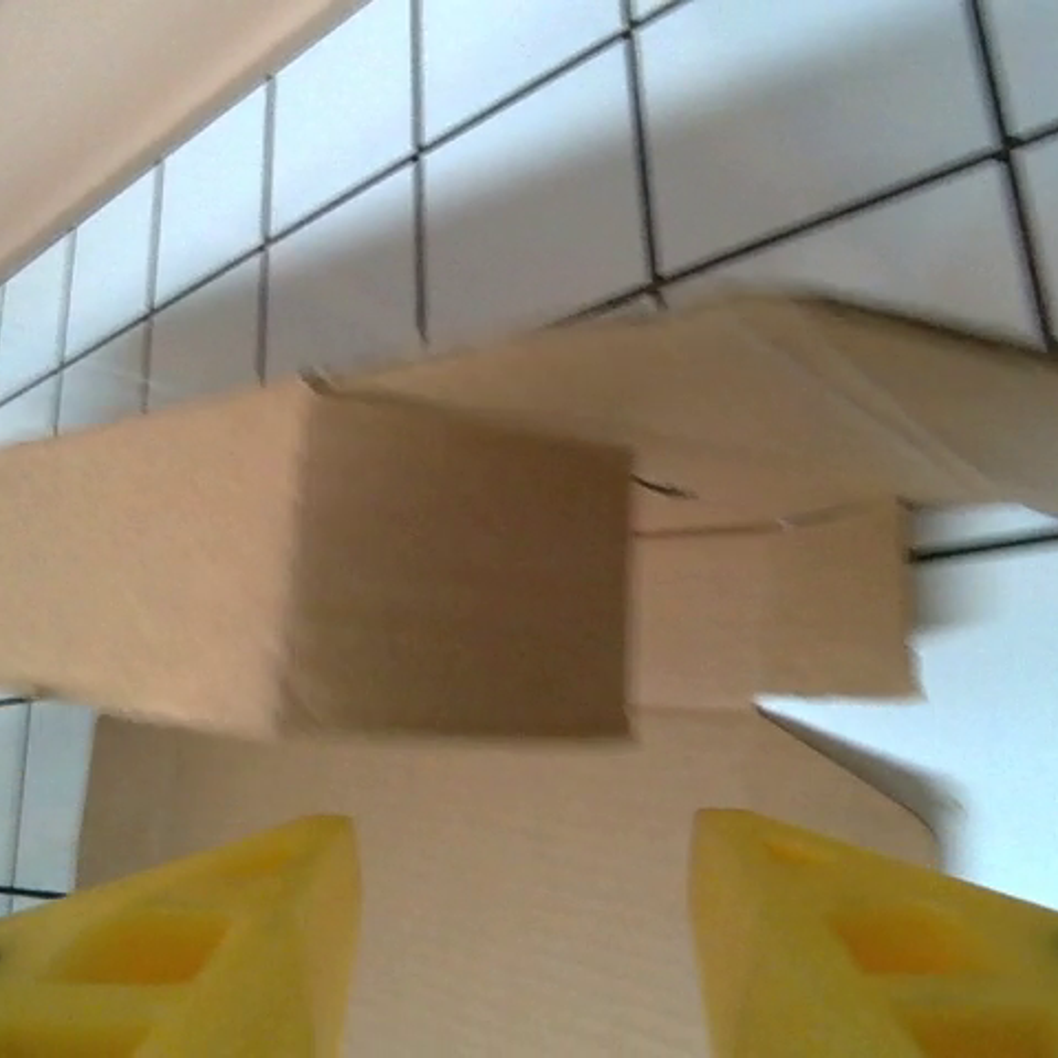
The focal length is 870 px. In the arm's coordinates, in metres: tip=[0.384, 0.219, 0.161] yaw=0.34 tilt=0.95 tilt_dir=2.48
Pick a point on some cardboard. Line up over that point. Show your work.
Cardboard: at (274, 560)
Spot straight below the gripper: (905, 817)
Gap right in the picture ≈ -0.029 m
Gap up in the picture ≈ 0.036 m
Picture right, in the arm's axes = (cos(yaw), sin(yaw)) = (cos(0.34), sin(0.34)) = (0.943, 0.333)
Picture up, in the arm's axes = (-sin(yaw), cos(yaw)) = (-0.333, 0.943)
Move = gap right × picture right + gap up × picture up = -0.029 × (0.943, 0.333) + 0.036 × (-0.333, 0.943) = (-0.039, 0.024) m
New position = tip + move = (0.384, 0.219) + (-0.039, 0.024) = (0.345, 0.243) m
Length of the move = √((-0.039)² + 0.024²) = 0.046 m
Already lined up (within 0.02 m)? 0.046 ≥ 0.02, so no
